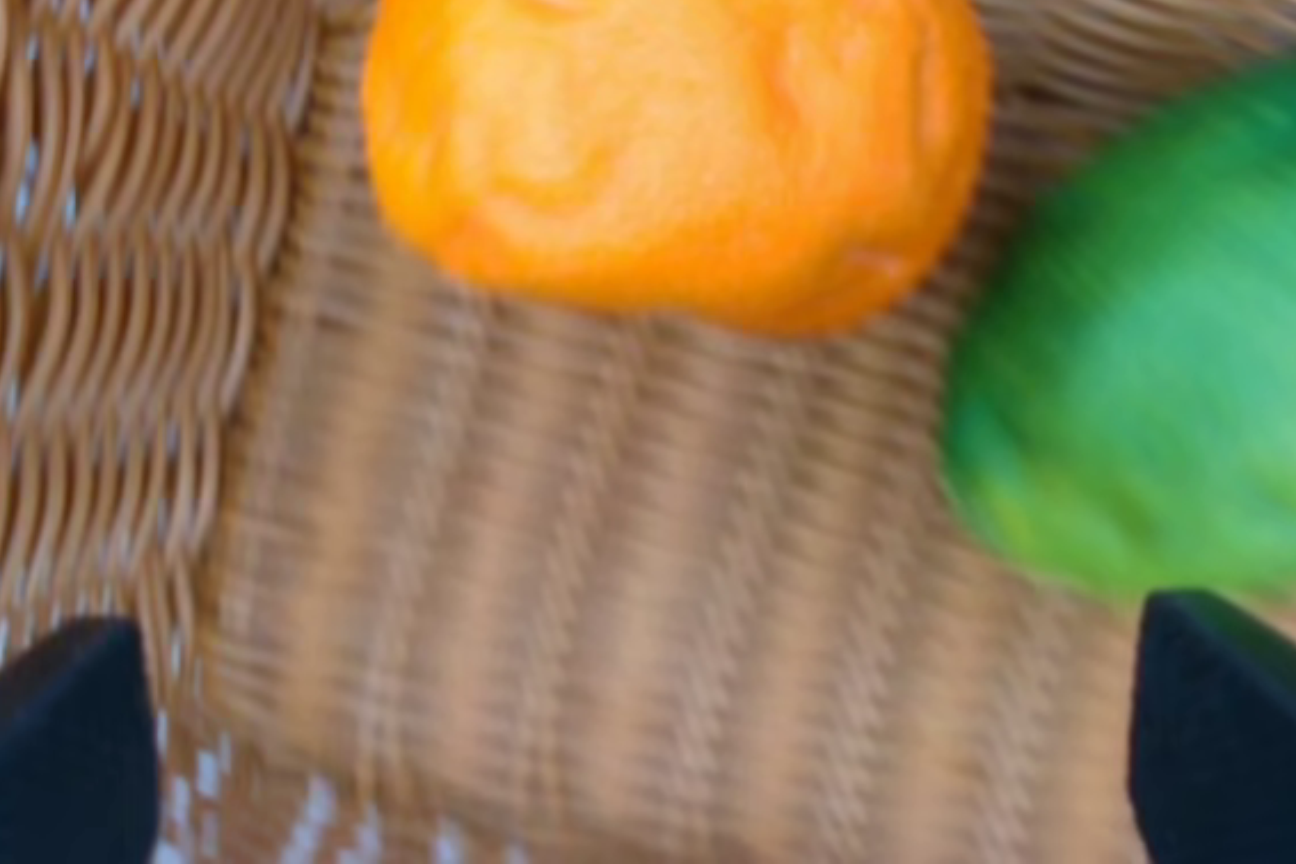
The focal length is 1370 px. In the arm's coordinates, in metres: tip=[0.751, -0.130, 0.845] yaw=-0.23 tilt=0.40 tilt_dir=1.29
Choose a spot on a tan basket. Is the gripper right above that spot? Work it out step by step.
Tan basket: pixel (488, 577)
Going straight down, the gripper lands at: (606, 508)
Error right in the image ≈ -0.021 m
Error up in the image ≈ -0.012 m
Image right, in the arm's axes = (cos(yaw), sin(yaw)) = (cos(-0.23), sin(-0.23)) = (0.974, -0.228)
Image up, in the arm's axes = (-sin(yaw), cos(yaw)) = (0.228, 0.974)
Move = error right · image right + error up · image up = -0.021 · (0.974, -0.228) + (-0.012) · (0.228, 0.974) = (-0.023, -0.007) m
Goal = tip + move = (0.751, -0.130) + (-0.023, -0.007) = (0.728, -0.137) m
Distance to move = √((-0.023)² + (-0.007)²) = 0.024 m
Lined up (within 0.02 m)? 0.024 ≥ 0.02, so no
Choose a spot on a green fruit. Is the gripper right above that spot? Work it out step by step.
Green fruit: pixel (1137, 424)
Going straight down, the gripper lands at: (606, 508)
Error right in the image ≈ 0.065 m
Error up in the image ≈ 0.018 m
Image right, in the arm's axes = (cos(yaw), sin(yaw)) = (cos(-0.23), sin(-0.23)) = (0.974, -0.228)
Image up, in the arm's axes = (-sin(yaw), cos(yaw)) = (0.228, 0.974)
Move = error right · image right + error up · image up = 0.065 · (0.974, -0.228) + 0.018 · (0.228, 0.974) = (0.067, 0.003) m
Goal = tip + move = (0.751, -0.130) + (0.067, 0.003) = (0.818, -0.127) m
Distance to move = √(0.067² + 0.003²) = 0.067 m
Lined up (within 0.02 m)? 0.067 ≥ 0.02, so no
